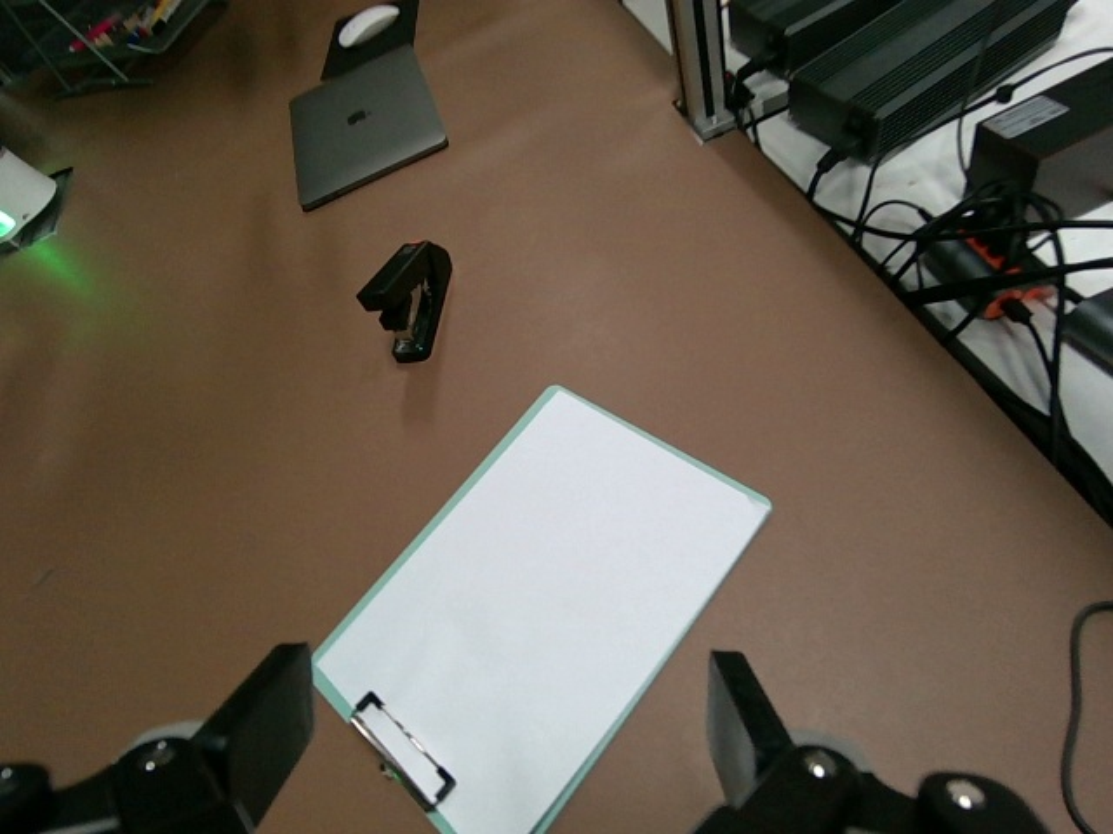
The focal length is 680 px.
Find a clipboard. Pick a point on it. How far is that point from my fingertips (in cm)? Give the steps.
Where the fingertips would meet: pixel (516, 664), depth ≈ 16.4 cm
Clipboard: pixel (541, 600), depth ≈ 49.1 cm
Forward = object depth − fingertip depth = 49.1 − 16.4 = 32.7 cm
Right of the fingertips ≈ -0.3 cm
Down from the fingertips ≈ 7.2 cm
Distance = √(forward² + right² + down²) = √(32.7² + (-0.3)² + 7.2²) = 33.5 cm
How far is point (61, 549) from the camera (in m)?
0.661
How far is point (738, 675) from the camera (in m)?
0.132
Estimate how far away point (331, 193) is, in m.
0.873
